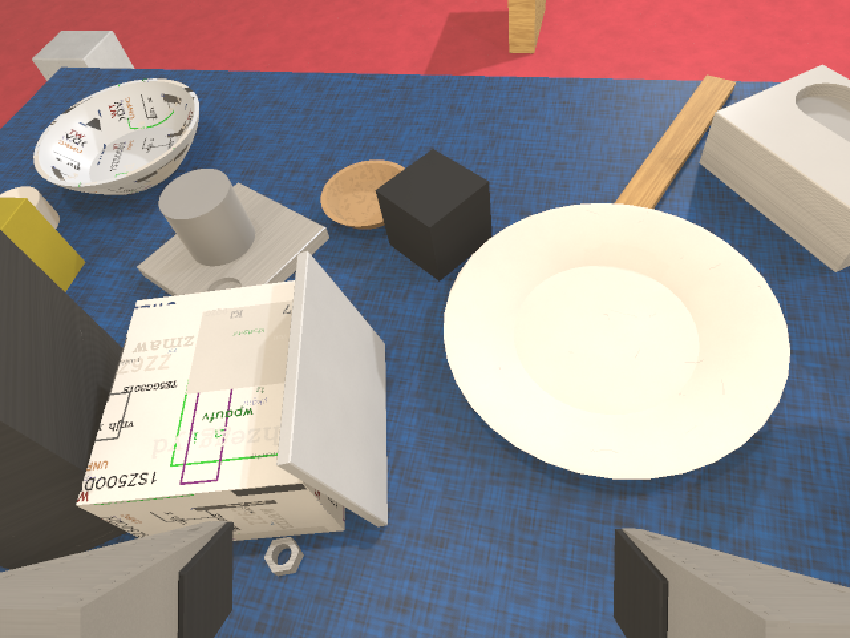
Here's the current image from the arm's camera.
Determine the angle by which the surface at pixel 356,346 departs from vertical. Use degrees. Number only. 13
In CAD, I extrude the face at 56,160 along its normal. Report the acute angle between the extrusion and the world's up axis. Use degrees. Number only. 53
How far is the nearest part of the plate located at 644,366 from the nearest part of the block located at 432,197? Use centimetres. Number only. 1.0
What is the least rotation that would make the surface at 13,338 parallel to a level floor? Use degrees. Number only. 90
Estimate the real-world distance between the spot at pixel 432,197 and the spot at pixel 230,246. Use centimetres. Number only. 11.9
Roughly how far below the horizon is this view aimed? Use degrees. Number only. 54
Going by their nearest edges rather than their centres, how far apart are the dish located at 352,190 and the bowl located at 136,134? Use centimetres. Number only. 10.1
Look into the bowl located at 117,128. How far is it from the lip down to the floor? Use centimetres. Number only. 2.5
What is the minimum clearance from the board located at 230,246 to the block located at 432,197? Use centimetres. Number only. 3.8
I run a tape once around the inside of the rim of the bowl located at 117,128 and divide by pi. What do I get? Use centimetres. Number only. 10.7
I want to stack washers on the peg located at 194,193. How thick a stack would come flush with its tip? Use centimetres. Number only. 3.8
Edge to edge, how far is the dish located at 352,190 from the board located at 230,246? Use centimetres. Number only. 0.6
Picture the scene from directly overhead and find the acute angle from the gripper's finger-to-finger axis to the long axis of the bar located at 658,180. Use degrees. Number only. 55
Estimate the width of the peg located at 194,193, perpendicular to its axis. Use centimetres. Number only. 3.9
